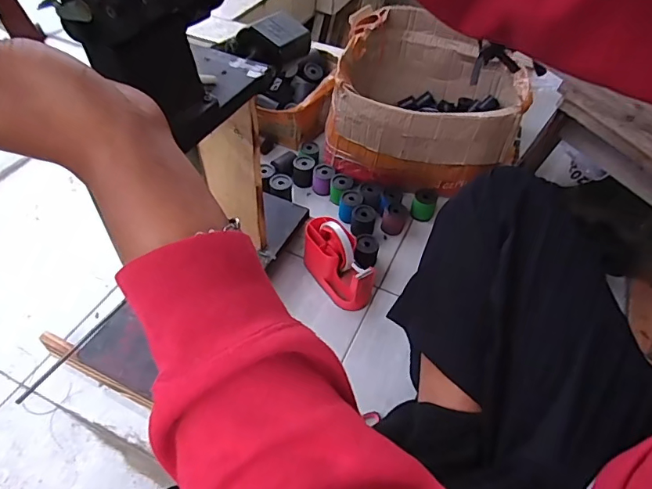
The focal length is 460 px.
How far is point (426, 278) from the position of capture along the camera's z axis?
0.612 metres

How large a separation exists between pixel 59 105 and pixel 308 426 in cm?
20.9

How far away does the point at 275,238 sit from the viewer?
0.758 m

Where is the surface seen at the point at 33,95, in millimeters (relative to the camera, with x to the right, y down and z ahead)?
(-151, -77, 234)

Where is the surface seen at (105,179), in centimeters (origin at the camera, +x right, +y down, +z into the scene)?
(-12.0, -3.5, 24.7)

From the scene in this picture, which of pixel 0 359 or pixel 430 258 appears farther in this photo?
pixel 0 359

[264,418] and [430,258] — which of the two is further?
[430,258]

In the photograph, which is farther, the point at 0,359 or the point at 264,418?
the point at 0,359

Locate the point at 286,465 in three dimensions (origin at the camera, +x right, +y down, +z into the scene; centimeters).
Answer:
(-1.9, 10.5, 22.0)

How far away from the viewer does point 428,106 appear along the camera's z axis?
102.8 cm

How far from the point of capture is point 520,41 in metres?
0.228

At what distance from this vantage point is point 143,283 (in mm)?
235

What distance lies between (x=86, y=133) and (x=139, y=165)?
0.031 meters

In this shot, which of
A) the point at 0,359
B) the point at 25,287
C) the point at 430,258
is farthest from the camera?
the point at 25,287

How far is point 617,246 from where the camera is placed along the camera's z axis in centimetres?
87.8

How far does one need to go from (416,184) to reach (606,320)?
45.7cm

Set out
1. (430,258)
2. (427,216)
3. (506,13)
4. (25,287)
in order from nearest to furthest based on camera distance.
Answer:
(506,13) < (430,258) < (25,287) < (427,216)

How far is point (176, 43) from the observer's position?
41.0 centimetres

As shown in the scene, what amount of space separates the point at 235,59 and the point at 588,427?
555 millimetres

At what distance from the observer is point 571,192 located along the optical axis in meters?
0.923

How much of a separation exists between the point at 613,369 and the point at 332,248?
40.9 centimetres

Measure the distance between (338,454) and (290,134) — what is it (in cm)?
85.9

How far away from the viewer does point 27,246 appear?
0.803 meters
